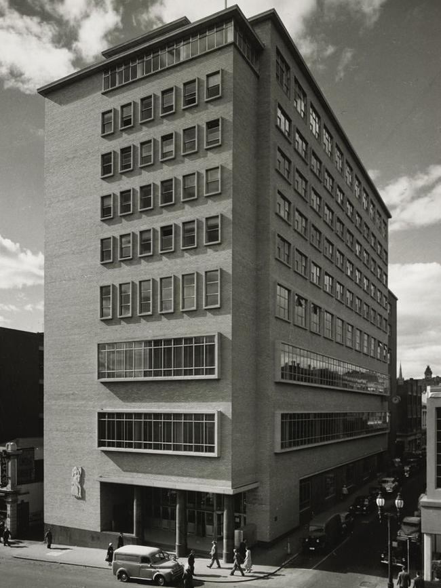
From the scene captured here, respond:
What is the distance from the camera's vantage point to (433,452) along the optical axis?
33531 mm

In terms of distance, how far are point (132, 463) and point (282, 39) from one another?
3486cm

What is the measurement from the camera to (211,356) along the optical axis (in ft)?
127

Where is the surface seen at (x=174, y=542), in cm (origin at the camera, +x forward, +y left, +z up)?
(4147, 332, -1777)

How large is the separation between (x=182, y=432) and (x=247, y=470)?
5.15 meters

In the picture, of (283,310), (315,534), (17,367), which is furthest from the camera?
(17,367)

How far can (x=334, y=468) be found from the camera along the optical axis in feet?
186

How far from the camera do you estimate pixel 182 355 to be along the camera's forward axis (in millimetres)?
40062

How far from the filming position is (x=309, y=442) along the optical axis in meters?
49.5

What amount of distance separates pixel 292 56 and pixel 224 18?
9.74 meters

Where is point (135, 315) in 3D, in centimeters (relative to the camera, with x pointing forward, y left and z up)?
(4269, 626, -160)

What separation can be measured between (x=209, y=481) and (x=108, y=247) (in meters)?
19.1

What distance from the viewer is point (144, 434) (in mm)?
41156

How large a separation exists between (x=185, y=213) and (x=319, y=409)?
76.6ft

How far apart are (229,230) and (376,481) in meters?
47.2

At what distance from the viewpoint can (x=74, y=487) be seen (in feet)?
143

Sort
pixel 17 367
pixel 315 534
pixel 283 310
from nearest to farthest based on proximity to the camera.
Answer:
pixel 315 534
pixel 283 310
pixel 17 367

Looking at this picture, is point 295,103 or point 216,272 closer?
point 216,272

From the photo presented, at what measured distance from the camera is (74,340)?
45625 mm

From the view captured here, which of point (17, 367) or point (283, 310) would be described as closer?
point (283, 310)

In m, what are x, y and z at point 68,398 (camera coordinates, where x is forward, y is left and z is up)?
(45.34, 11.84, -8.16)

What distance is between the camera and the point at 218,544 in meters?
40.5
